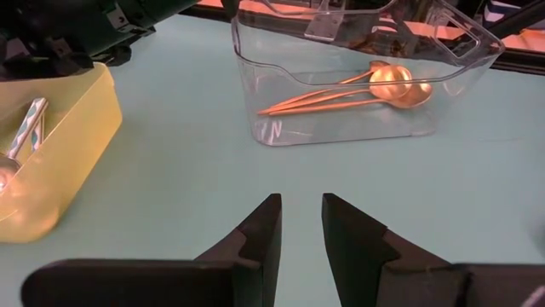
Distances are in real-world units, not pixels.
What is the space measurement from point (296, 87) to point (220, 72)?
0.116 meters

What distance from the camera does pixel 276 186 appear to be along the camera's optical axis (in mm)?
268

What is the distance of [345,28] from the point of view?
16.82 inches

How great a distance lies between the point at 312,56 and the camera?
0.426 m

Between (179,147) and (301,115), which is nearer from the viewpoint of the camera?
(179,147)

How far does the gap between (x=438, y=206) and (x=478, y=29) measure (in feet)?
0.598

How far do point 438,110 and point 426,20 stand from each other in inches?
4.99

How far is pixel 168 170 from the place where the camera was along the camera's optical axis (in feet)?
0.923

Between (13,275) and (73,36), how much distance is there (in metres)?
0.188

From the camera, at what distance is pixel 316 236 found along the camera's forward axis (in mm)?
233

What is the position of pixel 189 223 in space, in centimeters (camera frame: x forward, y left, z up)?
(24.1, 7.5, -5.9)

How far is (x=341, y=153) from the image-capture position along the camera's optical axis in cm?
29.6

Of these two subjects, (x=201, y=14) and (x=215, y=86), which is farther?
(x=201, y=14)

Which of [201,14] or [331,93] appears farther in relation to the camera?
[201,14]

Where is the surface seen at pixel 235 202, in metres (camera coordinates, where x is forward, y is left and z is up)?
(0.256, 0.037, -0.043)

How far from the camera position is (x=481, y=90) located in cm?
37.2

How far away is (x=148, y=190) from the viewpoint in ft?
0.867
